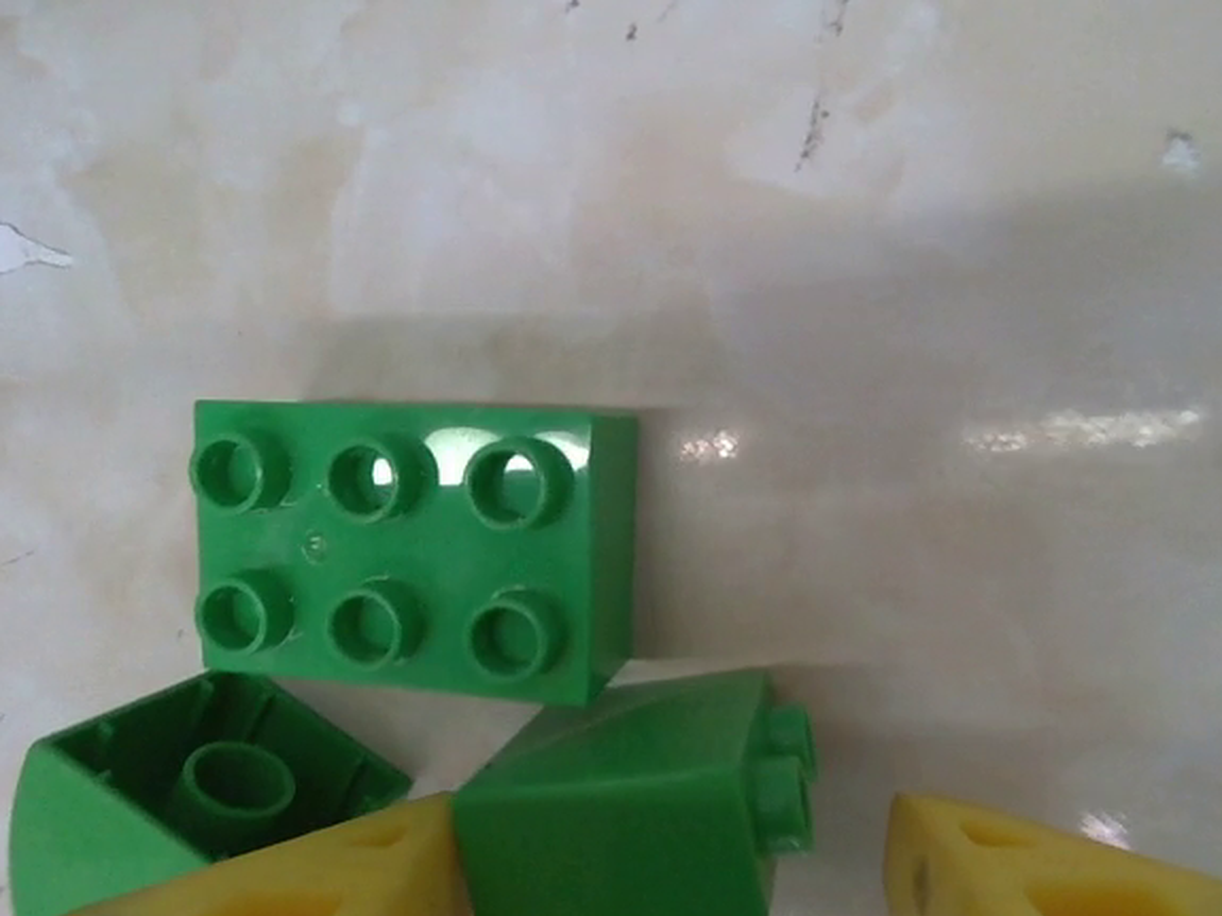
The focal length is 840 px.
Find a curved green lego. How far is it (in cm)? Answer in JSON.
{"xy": [617, 851], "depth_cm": 7.7}
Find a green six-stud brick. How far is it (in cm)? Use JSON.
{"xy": [404, 553], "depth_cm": 9.1}
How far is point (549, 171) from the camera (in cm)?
10.3
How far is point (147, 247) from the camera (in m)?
0.12
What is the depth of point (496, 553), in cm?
8.9
